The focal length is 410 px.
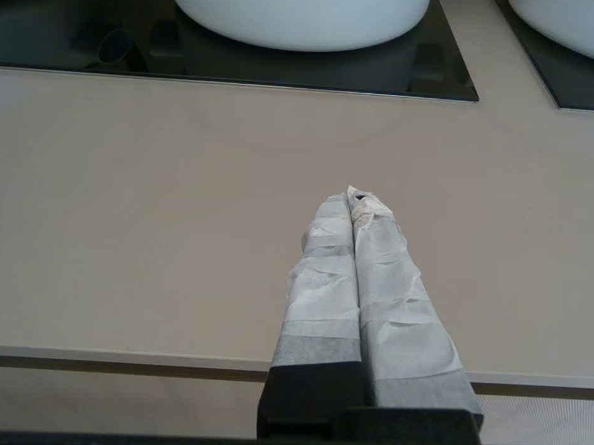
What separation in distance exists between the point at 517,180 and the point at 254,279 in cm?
22.5

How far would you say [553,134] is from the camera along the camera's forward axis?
1.164 ft

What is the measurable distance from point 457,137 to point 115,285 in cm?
29.4

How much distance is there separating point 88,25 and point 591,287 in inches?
20.96

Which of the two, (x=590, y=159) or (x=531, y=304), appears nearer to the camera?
(x=531, y=304)

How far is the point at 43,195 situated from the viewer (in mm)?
308

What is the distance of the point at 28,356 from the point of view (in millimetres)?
238

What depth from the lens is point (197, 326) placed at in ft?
0.805

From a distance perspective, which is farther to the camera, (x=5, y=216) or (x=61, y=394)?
(x=5, y=216)

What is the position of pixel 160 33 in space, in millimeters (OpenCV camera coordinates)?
(-147, -204, 444)

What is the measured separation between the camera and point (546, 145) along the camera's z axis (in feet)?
1.137

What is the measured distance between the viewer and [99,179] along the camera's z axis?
318mm

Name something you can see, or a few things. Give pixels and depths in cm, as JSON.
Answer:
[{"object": "beige desk", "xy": [164, 218], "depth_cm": 29.5}]

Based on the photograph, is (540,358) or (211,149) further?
(211,149)

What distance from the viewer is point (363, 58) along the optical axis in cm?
41.8

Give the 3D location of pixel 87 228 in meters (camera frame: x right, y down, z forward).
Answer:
(-0.145, 0.004, 0.289)

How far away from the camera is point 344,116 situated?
0.366 m

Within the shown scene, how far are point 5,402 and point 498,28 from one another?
0.581 m
